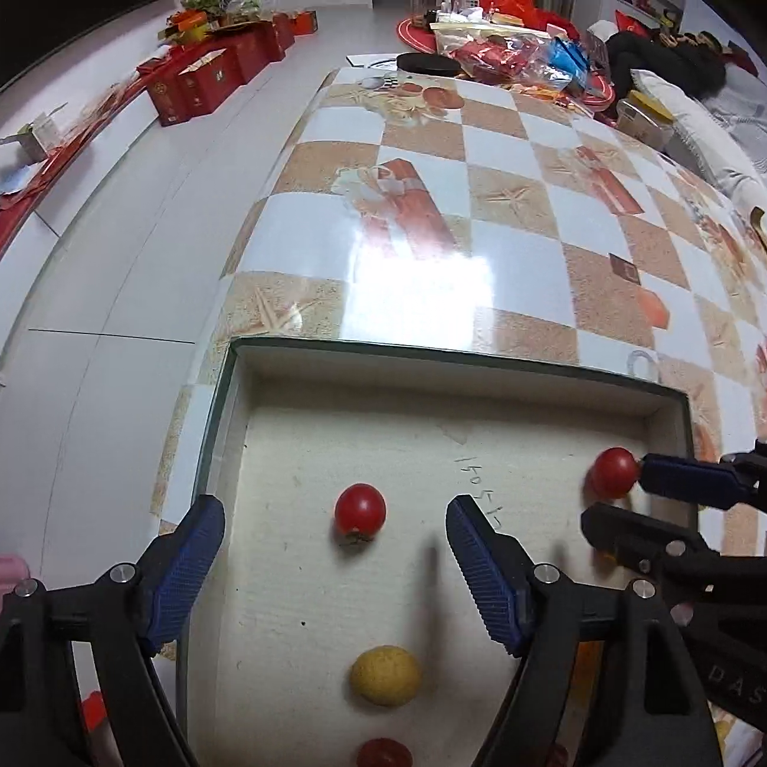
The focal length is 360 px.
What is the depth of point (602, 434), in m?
0.140
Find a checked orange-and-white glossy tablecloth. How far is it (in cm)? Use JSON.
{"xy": [449, 207], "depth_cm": 19.4}
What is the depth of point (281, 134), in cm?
113.1
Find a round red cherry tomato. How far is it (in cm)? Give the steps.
Position in the image: (359, 511)
Endpoints: (333, 513), (386, 513)
Size in pixels = 386 − 333 = 53 px
Actual size ≈ 1.9 cm
Distance from the camera = focal length × actual size ÷ size in pixels = 360 × 1.9 ÷ 53 = 12.9 cm
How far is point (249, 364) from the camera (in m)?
0.145
